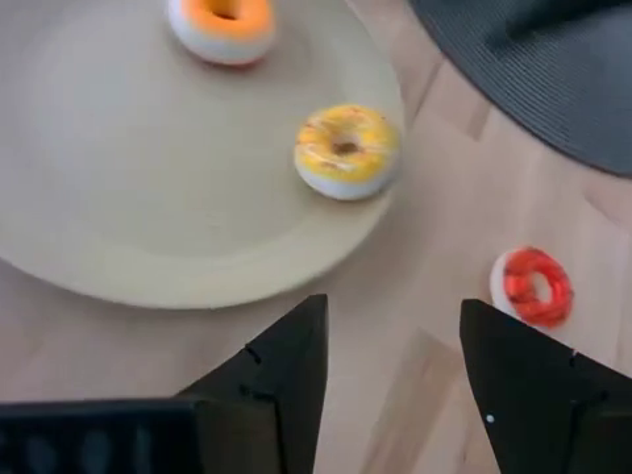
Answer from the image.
Judging by eye, the beige plate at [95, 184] is 17.0 cm from the camera.
Weighing the small yellow donut at [346, 148] against the small orange donut at [223, 20], the one closer to the hand is the small yellow donut.
The off-center distance of the beige plate from the gripper centerline is 11.8 cm left.
